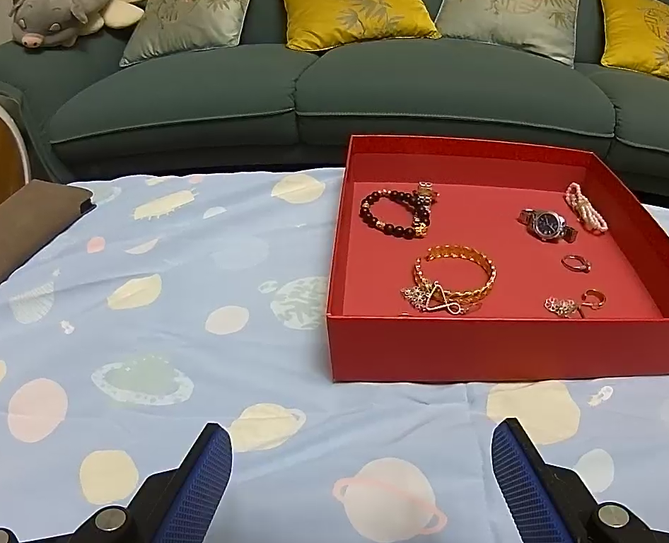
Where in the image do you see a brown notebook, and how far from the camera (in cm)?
(1,245), 36.3 cm

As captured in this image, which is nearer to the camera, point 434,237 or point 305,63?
point 434,237

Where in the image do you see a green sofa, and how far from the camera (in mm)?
[432,90], 839 mm

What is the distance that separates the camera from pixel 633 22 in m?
0.947

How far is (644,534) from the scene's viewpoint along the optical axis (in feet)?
0.176

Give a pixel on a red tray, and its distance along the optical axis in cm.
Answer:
[510, 348], 20.7 cm

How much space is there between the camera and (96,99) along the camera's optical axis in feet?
3.172

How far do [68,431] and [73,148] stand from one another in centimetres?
104.2

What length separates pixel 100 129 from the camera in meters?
0.955

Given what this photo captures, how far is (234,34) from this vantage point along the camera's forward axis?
1.132m

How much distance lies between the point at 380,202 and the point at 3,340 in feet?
1.120

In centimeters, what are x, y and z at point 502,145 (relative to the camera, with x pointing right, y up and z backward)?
(15.4, 12.1, -37.6)

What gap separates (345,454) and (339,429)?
1.5 centimetres

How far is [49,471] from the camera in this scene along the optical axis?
0.619 feet

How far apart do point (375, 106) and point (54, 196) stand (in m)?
0.639

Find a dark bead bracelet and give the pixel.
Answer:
(394, 211)

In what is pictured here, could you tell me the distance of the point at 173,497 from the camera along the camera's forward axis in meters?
0.076

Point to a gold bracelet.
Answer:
[455, 270]

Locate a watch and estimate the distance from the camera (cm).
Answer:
[544,223], 33.0 cm

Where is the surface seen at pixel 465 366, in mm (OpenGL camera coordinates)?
(69, -49, -219)

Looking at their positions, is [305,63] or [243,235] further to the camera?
[305,63]

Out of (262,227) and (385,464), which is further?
(262,227)

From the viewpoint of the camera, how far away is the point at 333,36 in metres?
1.071
